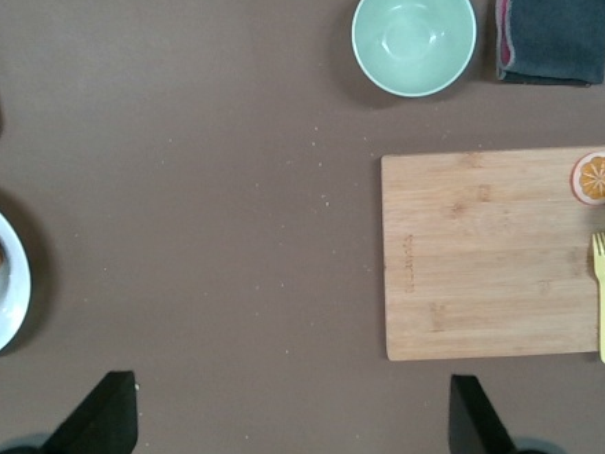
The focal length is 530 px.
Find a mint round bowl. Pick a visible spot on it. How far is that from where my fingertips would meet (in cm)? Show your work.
Where the fingertips would meet: pixel (298, 387), depth ≈ 16.4 cm
Mint round bowl: pixel (414, 25), depth ≈ 54.3 cm
Forward = object depth - fingertip depth = 54.3 - 16.4 = 37.9 cm
Right of the fingertips ≈ 9.4 cm
Down from the fingertips ≈ -23.2 cm
Total distance = sqrt(forward^2 + right^2 + down^2) = sqrt(37.9^2 + 9.4^2 + (-23.2)^2) = 45.4 cm
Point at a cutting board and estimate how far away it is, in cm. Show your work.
Position in the image: (487, 231)
Opposite edges: (531, 150), (541, 353)
Apparent size = sqrt((541 - 531)^2 + (353 - 150)^2) = 203 px
Real size ≈ 23.7 cm
Depth = focal length * real size / apparent size = 530 * 23.7 / 203 = 61.9 cm
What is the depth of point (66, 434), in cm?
11.7
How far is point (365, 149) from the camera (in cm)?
58.7
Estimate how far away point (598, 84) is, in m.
0.571
